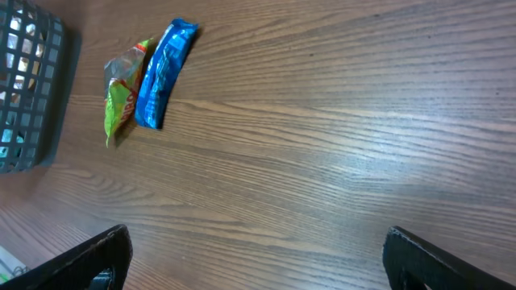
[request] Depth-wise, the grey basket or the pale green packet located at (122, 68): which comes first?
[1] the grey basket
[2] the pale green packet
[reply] 2
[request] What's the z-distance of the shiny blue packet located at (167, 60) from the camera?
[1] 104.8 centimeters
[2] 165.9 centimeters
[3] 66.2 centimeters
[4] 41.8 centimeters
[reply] 4
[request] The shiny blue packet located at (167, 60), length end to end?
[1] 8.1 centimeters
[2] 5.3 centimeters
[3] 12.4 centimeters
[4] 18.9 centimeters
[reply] 4
